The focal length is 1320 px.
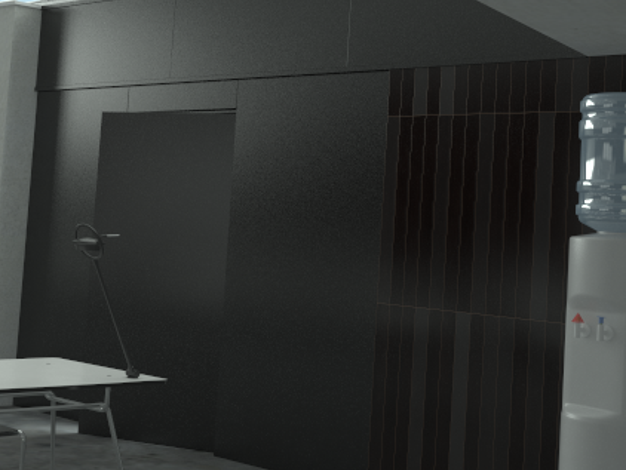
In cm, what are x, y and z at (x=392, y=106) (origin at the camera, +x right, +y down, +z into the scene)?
(37, -61, 619)

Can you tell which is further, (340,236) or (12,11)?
(12,11)

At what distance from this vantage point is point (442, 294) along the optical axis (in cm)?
595

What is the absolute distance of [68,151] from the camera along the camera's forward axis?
799 cm

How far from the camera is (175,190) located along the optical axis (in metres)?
7.18

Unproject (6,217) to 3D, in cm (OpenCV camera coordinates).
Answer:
(-191, -11, 815)

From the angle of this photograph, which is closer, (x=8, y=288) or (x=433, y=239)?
(x=433, y=239)

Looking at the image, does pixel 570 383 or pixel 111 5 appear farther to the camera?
pixel 111 5

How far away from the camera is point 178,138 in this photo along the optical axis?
7181mm

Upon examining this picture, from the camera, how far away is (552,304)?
5554 mm

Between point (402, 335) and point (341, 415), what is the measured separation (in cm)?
56

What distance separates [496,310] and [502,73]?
1.03 meters

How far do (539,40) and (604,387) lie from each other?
1570mm

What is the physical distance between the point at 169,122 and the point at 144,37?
2.06ft

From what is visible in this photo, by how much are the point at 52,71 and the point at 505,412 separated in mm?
3863

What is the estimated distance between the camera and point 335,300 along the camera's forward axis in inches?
253

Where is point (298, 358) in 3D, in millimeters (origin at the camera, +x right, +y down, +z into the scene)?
(-73, 603, 6577)

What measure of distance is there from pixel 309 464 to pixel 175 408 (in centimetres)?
99

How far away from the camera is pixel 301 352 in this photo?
6.56 metres

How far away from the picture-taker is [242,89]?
6.94m

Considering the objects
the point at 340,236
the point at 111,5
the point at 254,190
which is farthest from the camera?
the point at 111,5

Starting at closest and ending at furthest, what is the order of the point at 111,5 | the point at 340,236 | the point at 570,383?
the point at 570,383
the point at 340,236
the point at 111,5

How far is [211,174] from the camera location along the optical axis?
7.09 m
